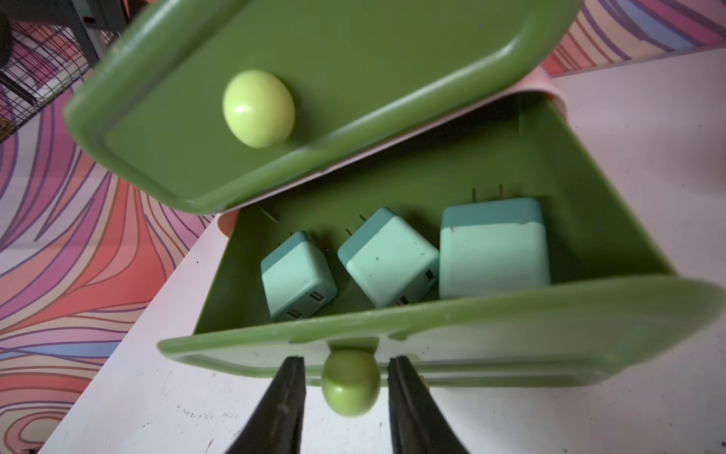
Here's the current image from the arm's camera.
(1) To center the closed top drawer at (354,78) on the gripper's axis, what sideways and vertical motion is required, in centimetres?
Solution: 0.1 left; 9.1 up
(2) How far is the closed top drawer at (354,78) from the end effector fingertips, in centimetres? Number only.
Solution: 9.8
